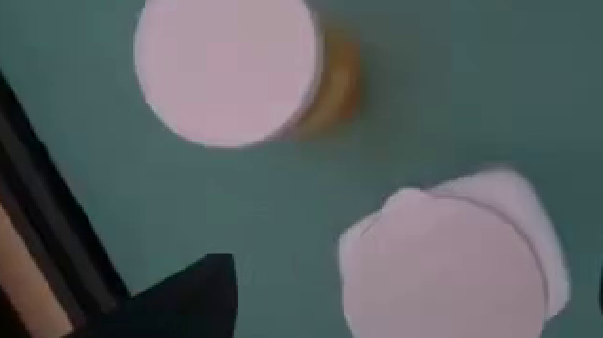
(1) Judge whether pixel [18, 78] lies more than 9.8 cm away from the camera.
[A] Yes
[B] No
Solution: A
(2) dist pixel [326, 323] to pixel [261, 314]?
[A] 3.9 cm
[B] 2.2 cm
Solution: B
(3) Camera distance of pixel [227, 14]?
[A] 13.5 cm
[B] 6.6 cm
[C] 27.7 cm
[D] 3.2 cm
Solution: A
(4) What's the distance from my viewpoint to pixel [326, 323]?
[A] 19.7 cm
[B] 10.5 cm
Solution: A
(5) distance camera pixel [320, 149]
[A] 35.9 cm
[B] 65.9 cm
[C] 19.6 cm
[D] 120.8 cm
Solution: C
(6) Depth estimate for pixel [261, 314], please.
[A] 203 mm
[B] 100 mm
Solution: A
